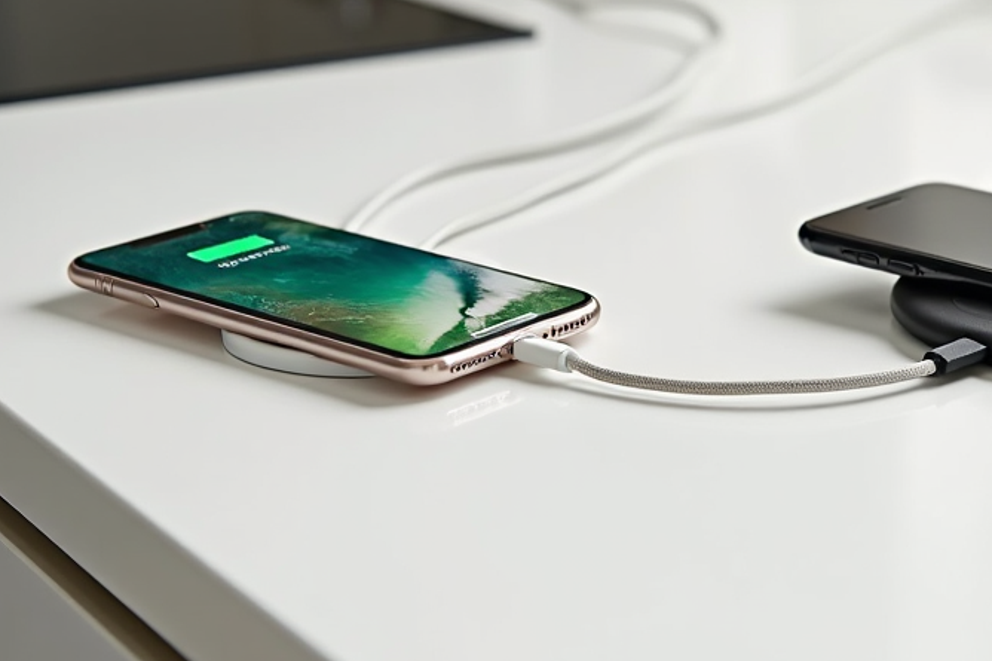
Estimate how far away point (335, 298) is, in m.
0.646
